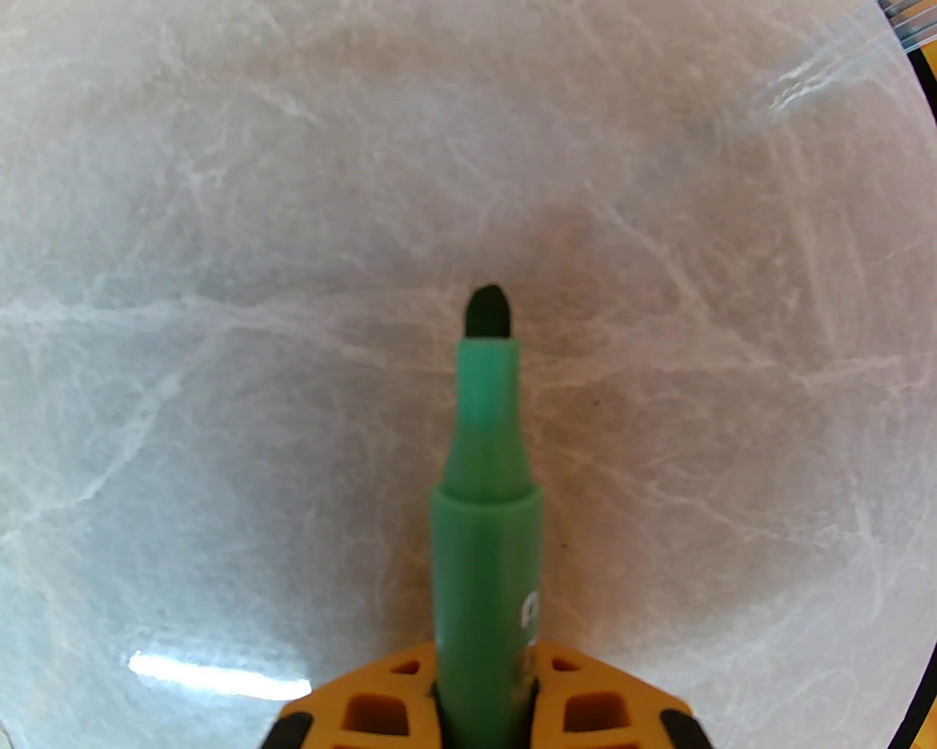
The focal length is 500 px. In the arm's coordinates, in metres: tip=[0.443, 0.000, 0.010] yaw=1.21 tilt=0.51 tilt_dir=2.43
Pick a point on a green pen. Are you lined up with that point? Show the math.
Green pen: pixel (487, 556)
Where the gripper would land: (485, 648)
Offset right in the image ≈ -0.006 m
Offset up in the image ≈ 0.029 m
Image right, in the arm's axes = (cos(yaw), sin(yaw)) = (cos(1.21), sin(1.21)) = (0.353, 0.936)
Image up, in the arm's axes = (-sin(yaw), cos(yaw)) = (-0.936, 0.353)
Move = offset right · image right + offset up · image up = -0.006 · (0.353, 0.936) + 0.029 · (-0.936, 0.353) = (-0.029, 0.005) m
Goal = tip + move = (0.443, 0.000) + (-0.029, 0.005) = (0.414, 0.005) m
Length of the move = √((-0.029)² + 0.005²) = 0.029 m
Lined up (within 0.02 m)? 0.029 ≥ 0.02, so no
